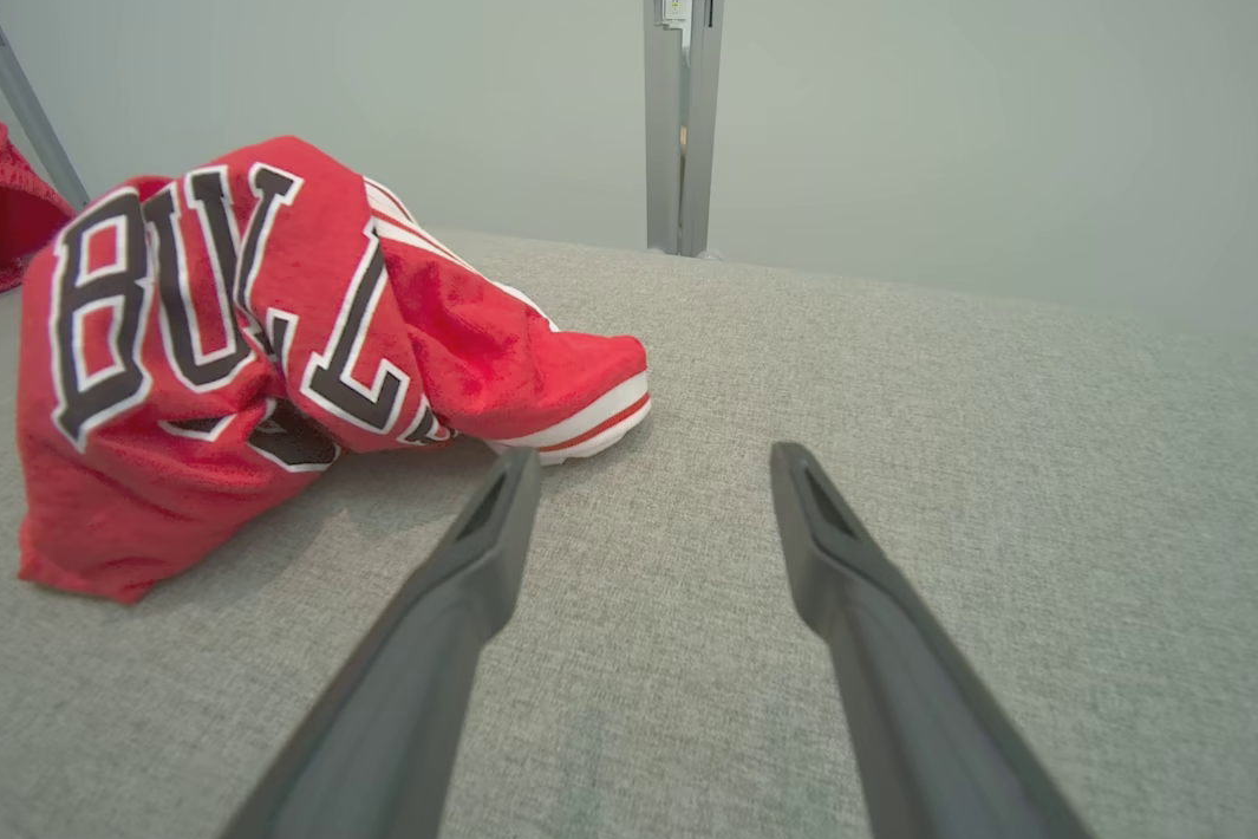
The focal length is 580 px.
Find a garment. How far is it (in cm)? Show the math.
Pixel: (264, 333)
Edges: (233, 153), (332, 462)
Size in pixels = √((332 - 233)² + (462 - 153)²) = 324 px
True size ≈ 9.9 cm
Depth = focal length · true size / size in pixels = 580 · 9.9 / 324 = 17.7 cm
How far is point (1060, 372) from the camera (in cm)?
27.0
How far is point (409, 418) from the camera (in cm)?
17.5
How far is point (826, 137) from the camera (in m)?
0.59
